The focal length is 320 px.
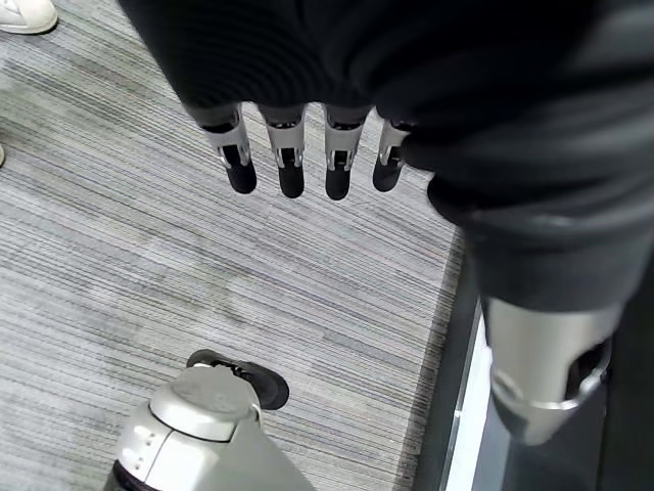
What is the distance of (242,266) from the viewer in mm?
619

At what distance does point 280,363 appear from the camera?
61.4 centimetres

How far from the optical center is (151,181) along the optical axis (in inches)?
23.31

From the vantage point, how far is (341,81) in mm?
69

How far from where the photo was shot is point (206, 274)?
1.956ft

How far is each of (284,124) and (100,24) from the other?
29.35 inches

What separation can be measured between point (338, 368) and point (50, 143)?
0.658 m

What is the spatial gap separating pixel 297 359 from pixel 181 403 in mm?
396

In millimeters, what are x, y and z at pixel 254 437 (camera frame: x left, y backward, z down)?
(61, -248, 134)

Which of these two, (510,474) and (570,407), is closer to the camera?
(570,407)

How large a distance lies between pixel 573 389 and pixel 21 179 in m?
0.752

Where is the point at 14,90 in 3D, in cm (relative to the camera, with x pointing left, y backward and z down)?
(55.3, -54.5, -29.9)

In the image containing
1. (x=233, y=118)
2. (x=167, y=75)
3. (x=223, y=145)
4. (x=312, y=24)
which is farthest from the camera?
(x=223, y=145)

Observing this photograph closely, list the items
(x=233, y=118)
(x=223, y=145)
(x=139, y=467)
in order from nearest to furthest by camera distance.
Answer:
(x=233, y=118), (x=223, y=145), (x=139, y=467)

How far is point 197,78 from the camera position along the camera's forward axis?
0.079 metres

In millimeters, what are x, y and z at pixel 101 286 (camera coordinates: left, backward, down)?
(392, -542, 39)

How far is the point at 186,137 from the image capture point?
24.58 inches

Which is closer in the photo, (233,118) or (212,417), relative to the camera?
(233,118)

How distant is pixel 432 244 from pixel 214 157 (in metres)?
0.519

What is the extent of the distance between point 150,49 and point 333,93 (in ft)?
0.139

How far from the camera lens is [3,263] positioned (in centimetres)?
50.3

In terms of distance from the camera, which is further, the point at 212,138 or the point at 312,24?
the point at 212,138

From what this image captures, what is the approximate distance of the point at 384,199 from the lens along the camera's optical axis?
744mm
